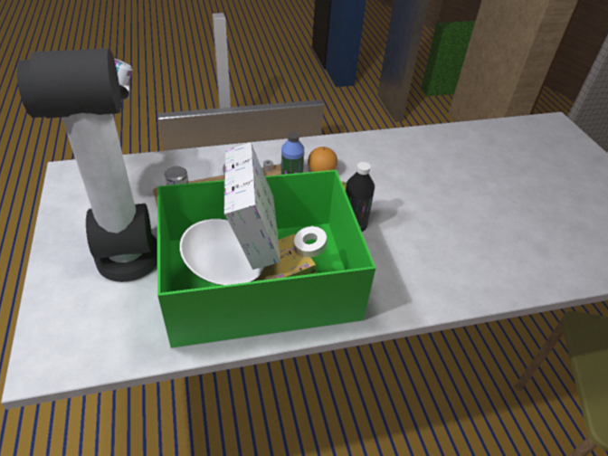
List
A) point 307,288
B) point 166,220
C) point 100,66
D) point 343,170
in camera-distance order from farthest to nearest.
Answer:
point 343,170 > point 166,220 > point 307,288 > point 100,66

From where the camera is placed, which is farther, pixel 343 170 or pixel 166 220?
pixel 343 170

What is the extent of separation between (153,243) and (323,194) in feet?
1.35

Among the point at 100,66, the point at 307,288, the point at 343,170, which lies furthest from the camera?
the point at 343,170

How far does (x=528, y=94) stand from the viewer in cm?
264.5

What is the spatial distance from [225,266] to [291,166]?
0.42 m

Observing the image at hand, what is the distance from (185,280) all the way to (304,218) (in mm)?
322

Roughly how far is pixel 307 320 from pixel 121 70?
0.73 metres

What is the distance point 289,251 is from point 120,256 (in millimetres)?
371

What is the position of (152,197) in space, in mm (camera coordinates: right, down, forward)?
(-397, -79, 1300)

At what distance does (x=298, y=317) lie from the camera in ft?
3.29

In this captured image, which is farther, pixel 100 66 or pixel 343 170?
pixel 343 170

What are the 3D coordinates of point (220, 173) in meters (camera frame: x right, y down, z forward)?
(-0.233, -0.152, 1.386)

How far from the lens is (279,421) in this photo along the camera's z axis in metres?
1.76

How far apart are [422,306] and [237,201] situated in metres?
0.48

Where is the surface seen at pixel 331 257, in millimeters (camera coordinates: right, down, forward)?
(65, 70, 1179)

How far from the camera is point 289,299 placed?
95.5cm

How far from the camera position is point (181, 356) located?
97.7 cm

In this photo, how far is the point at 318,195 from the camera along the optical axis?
1186 mm

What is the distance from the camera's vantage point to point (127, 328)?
39.92 inches

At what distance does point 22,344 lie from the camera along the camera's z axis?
976 mm

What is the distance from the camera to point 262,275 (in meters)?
1.00
